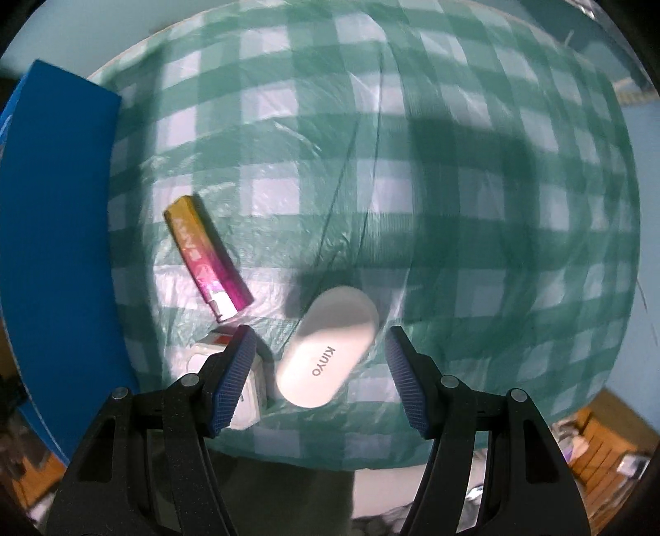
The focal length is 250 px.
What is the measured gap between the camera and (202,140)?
0.138m

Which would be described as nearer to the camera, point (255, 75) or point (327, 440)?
point (255, 75)

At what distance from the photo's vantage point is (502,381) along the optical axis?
14.1cm

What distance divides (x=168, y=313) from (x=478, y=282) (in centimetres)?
20.8

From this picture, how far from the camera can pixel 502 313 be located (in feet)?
0.442

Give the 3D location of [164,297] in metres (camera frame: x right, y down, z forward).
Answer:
(-0.112, 0.022, 0.155)

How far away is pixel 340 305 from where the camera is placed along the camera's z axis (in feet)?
0.387

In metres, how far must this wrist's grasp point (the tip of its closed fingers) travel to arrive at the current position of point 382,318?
0.038

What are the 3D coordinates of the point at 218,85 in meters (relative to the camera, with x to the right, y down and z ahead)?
(-0.071, -0.125, 0.132)

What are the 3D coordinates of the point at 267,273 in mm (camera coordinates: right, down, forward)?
(-31, 4, 146)

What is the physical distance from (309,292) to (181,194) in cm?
10.5

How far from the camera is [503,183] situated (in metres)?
0.124

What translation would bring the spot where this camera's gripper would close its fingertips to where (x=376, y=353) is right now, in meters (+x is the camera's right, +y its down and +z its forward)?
(0.033, 0.016, 0.017)

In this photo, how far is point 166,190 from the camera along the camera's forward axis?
0.145 m

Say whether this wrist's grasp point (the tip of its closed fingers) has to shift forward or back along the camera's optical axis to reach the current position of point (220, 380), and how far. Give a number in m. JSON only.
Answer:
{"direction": "back", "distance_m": 0.056}

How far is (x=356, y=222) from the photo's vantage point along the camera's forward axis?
137 millimetres

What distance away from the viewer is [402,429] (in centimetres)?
15.1

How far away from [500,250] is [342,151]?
0.114m

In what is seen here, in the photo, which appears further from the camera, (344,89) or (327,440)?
(327,440)

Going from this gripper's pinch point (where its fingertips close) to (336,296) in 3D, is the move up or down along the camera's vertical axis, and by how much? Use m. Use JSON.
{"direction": "up", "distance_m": 0.023}

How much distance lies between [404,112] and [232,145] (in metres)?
0.106

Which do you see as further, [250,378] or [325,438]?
[325,438]

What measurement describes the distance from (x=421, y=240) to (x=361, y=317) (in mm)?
56

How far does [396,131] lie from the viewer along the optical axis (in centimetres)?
12.7

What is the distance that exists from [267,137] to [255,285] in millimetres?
90
